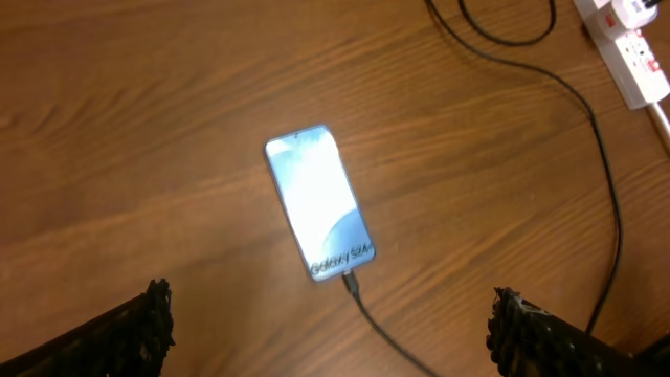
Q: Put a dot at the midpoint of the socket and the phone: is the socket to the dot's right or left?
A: right
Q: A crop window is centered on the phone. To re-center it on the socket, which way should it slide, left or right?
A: right
